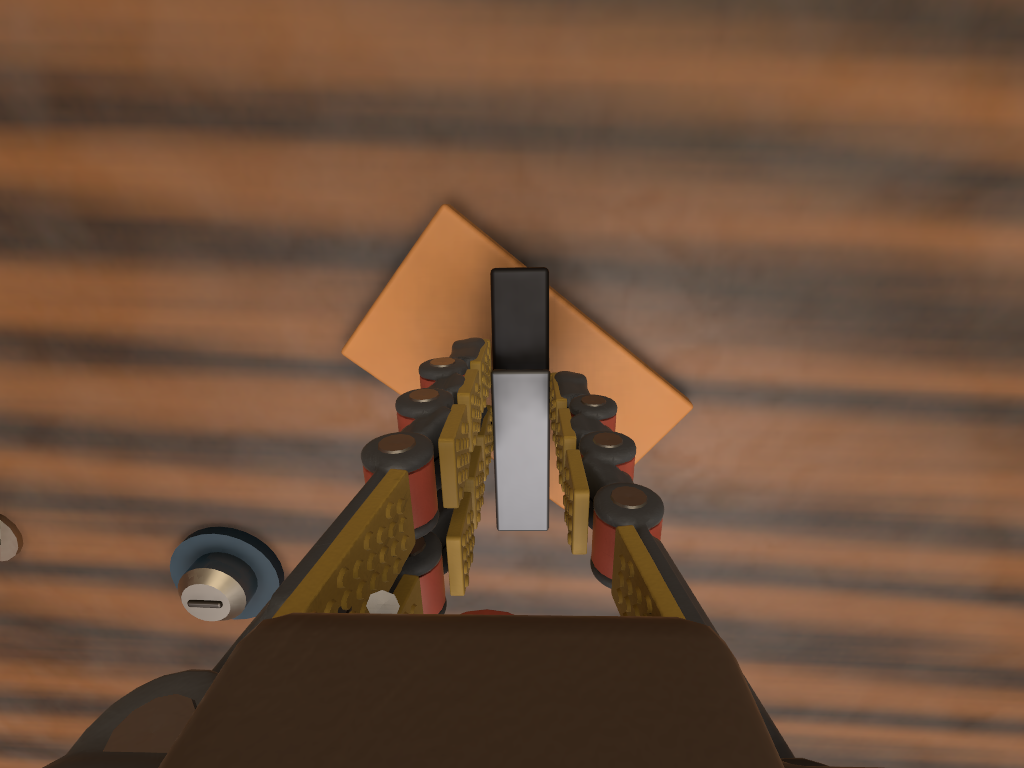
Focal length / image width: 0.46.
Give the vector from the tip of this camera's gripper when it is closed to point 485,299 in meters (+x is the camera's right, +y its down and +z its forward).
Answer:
(-0.014, -0.047, 0.039)

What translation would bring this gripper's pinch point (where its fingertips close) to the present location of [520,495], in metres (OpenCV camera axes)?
(0.001, 0.034, 0.031)

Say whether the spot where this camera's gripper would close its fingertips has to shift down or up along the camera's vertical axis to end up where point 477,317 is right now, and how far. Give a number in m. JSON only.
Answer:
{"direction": "up", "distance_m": 0.040}

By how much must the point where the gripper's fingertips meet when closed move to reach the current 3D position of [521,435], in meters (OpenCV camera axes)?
(0.001, 0.008, 0.021)

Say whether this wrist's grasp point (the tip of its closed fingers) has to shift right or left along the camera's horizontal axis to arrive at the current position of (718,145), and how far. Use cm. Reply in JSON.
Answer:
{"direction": "right", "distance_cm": 7.8}

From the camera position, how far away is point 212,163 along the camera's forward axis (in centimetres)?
20.1

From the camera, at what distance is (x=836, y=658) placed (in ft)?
0.950

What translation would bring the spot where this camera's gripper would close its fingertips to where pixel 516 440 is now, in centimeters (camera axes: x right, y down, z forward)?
(-0.1, 1.0, 2.2)

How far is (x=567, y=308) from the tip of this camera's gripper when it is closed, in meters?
0.062

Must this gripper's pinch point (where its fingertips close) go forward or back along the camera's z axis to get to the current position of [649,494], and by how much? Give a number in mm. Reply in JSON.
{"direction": "back", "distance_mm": 61}

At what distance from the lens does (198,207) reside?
0.207 m

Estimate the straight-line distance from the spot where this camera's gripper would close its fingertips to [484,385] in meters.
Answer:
0.016

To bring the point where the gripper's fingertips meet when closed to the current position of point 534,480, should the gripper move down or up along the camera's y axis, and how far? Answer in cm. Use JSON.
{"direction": "down", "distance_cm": 2.7}

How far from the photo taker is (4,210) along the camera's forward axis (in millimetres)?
210

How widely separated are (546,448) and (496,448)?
1.9cm

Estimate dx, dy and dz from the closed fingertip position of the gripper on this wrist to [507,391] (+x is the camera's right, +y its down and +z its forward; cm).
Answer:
(-0.4, -0.9, 1.4)

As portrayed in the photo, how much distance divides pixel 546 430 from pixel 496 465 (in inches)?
0.98

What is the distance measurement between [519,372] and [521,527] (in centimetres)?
6.9

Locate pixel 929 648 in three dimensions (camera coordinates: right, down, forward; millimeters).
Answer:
(239, 152, 284)

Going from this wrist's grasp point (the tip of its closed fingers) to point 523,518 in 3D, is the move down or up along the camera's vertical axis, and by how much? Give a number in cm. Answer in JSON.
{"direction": "down", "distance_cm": 4.4}
